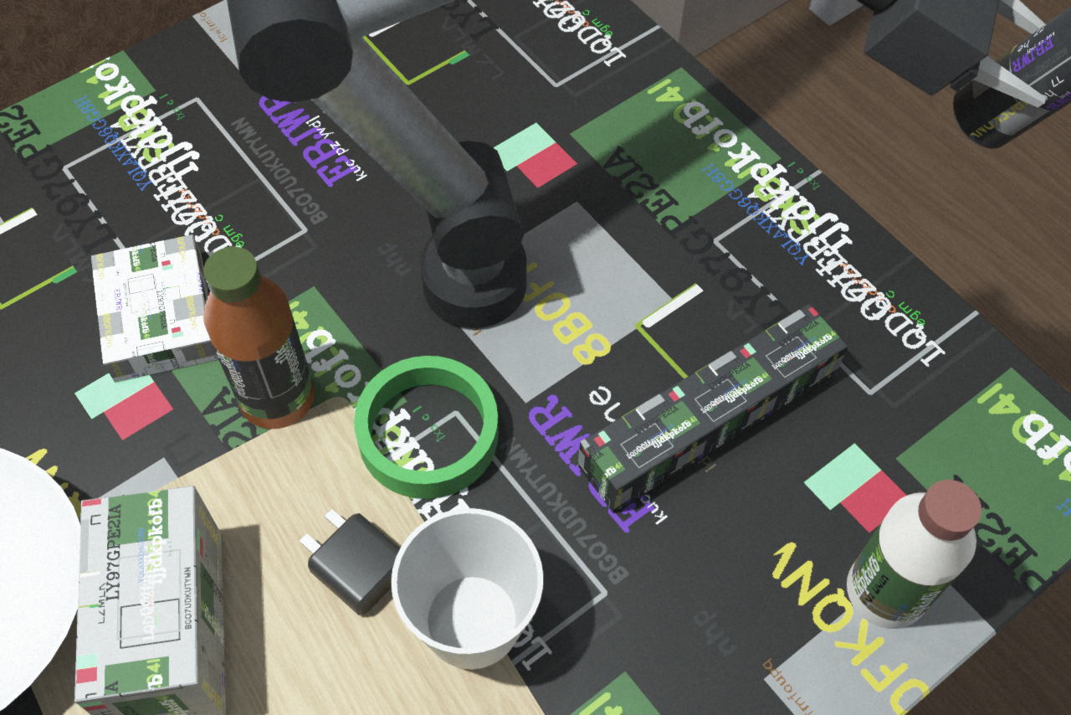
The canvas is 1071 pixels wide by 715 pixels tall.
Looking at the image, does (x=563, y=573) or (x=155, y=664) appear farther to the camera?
(x=563, y=573)

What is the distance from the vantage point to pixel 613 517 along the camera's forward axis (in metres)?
0.790

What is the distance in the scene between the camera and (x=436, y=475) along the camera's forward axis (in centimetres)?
77.5

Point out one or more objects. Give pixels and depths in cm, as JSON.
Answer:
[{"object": "box", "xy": [151, 308], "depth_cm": 83.2}]

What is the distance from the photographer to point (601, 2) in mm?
1022

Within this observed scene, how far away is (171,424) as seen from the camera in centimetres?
81.9

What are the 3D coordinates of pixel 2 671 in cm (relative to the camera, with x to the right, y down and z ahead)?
(-31.8, 18.7, 72.5)

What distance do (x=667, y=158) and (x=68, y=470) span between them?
48.9cm

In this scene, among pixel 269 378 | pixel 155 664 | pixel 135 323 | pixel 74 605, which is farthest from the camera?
pixel 135 323

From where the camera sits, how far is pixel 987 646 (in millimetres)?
1645

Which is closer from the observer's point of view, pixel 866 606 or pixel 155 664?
pixel 155 664

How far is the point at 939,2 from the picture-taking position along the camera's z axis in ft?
2.496

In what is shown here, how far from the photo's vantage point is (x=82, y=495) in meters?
0.793

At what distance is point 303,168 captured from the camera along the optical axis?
3.050 ft

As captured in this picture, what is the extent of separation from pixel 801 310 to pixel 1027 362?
0.169 meters

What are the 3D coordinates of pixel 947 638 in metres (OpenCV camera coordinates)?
(0.255, 0.174, 0.752)

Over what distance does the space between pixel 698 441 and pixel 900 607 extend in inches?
6.21
